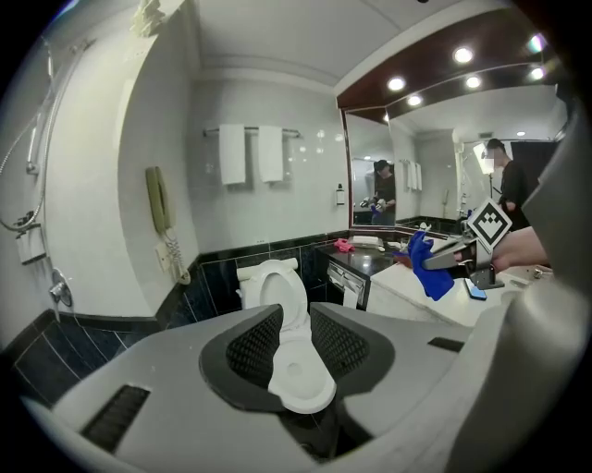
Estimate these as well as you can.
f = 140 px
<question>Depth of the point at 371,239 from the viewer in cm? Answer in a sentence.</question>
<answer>From where the picture was taken, the point at 371,239 is about 98 cm away.</answer>
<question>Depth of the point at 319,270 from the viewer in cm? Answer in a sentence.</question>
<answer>From where the picture was taken, the point at 319,270 is about 106 cm away.</answer>
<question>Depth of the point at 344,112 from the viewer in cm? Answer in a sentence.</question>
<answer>From where the picture was taken, the point at 344,112 is about 94 cm away.</answer>
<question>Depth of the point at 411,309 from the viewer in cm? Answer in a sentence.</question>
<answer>From where the picture was taken, the point at 411,309 is about 41 cm away.</answer>
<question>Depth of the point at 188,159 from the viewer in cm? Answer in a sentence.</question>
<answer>From where the picture was taken, the point at 188,159 is about 65 cm away.</answer>
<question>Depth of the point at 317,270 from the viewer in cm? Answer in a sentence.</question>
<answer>From where the picture was taken, the point at 317,270 is about 109 cm away.</answer>
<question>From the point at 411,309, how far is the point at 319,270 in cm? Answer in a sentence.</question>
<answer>As the crow flies, the point at 411,309 to the point at 319,270 is 70 cm.</answer>
